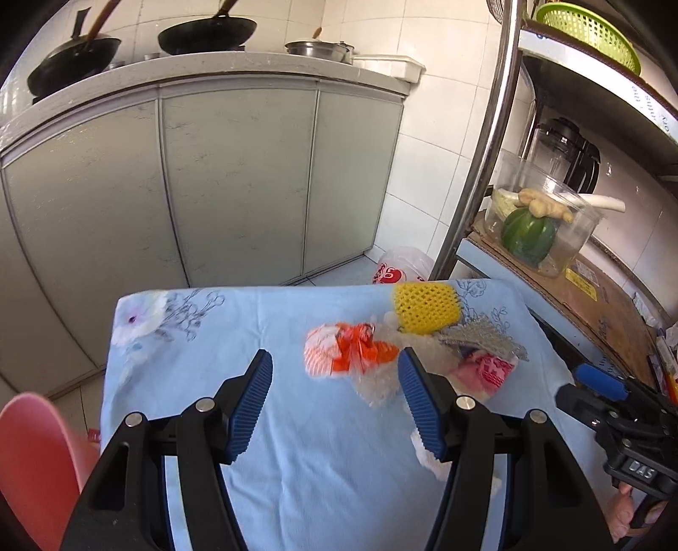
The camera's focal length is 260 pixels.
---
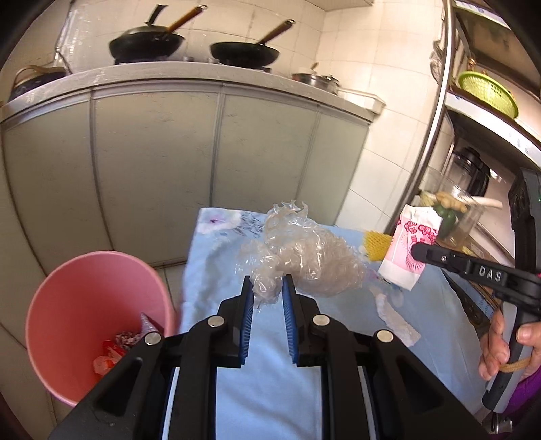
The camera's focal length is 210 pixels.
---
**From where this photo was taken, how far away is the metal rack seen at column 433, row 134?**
0.368 meters

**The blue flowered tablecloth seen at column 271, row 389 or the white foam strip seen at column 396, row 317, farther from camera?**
the white foam strip

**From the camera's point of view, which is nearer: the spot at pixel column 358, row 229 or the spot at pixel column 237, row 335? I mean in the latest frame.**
the spot at pixel column 237, row 335

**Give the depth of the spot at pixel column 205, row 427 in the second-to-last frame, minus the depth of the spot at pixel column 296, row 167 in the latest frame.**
-0.774 meters

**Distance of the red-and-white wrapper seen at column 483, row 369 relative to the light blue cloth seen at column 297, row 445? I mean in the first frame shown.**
0.181 meters

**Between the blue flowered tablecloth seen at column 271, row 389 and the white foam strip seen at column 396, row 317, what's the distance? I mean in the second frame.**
0.205 meters

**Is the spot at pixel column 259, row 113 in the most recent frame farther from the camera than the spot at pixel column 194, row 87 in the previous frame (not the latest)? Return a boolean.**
true

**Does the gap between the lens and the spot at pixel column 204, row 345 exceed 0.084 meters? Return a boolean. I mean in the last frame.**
false

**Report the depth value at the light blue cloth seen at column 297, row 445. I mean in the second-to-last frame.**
0.171 meters

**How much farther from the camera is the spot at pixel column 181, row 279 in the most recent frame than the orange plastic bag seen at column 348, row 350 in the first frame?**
0.617 meters

